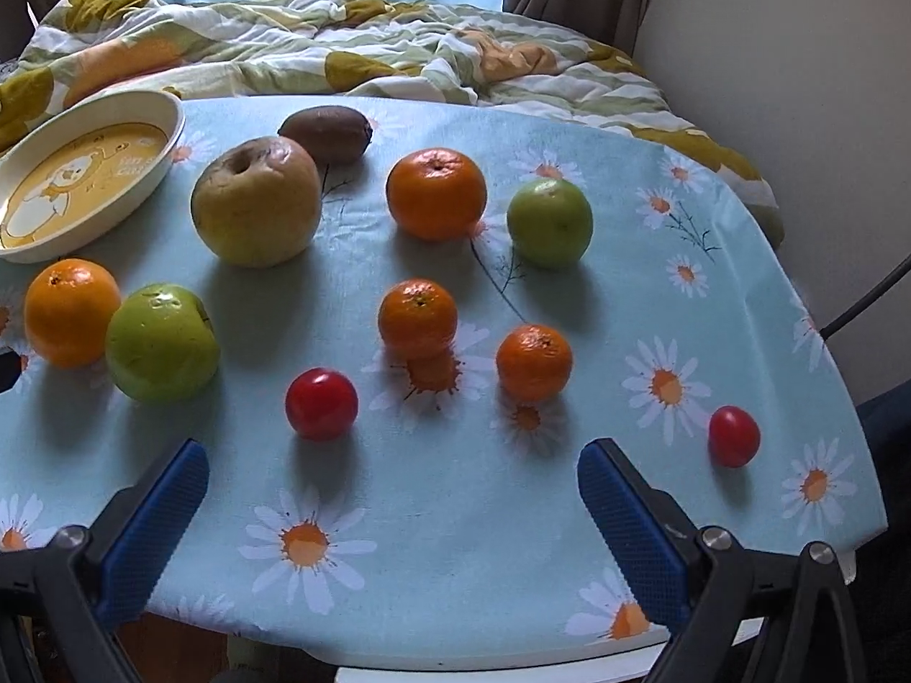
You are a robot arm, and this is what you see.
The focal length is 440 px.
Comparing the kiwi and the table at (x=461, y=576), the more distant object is the kiwi.
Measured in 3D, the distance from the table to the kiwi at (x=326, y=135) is 0.266 m.
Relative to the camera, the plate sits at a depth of 0.282 m.
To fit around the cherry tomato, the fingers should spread 0.030 m.
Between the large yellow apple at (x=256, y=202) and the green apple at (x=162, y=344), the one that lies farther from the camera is the large yellow apple.
